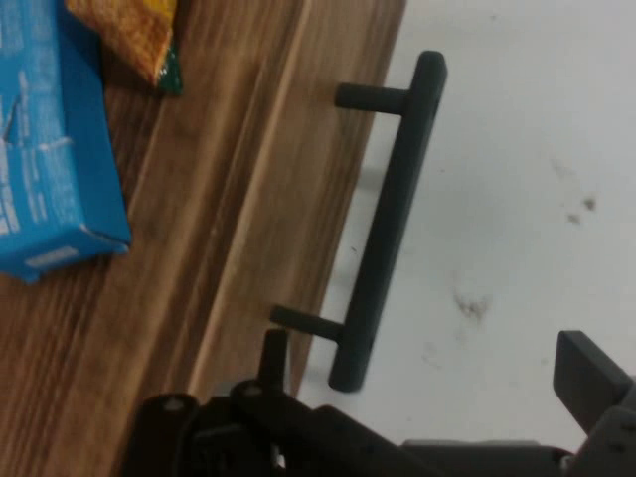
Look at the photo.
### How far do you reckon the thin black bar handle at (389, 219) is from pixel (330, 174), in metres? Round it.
0.06 metres.

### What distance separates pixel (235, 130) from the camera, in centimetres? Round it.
27 centimetres.

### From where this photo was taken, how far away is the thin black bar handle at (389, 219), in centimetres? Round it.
30 centimetres.

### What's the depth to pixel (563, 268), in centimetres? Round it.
34 centimetres.

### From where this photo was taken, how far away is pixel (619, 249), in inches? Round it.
13 inches.

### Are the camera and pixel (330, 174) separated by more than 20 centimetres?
Yes.

